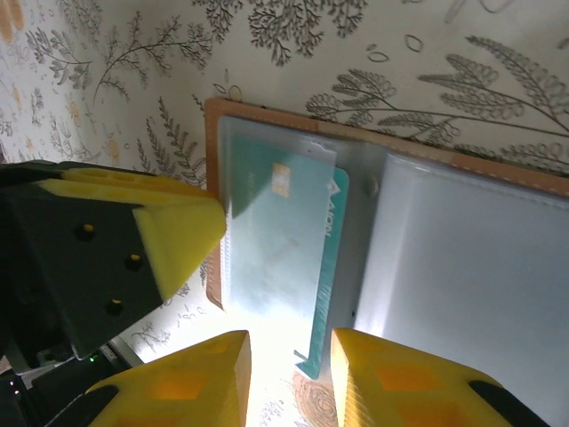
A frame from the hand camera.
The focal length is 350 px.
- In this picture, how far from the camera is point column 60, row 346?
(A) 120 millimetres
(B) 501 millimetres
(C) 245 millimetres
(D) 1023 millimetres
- A
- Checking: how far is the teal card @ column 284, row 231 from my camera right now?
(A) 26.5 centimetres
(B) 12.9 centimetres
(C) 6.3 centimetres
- B
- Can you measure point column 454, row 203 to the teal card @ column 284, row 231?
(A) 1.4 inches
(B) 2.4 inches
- B
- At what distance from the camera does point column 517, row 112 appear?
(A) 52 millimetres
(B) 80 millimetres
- B
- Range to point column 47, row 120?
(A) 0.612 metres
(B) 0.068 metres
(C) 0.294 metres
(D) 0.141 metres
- C
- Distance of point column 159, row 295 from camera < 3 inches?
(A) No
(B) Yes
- A
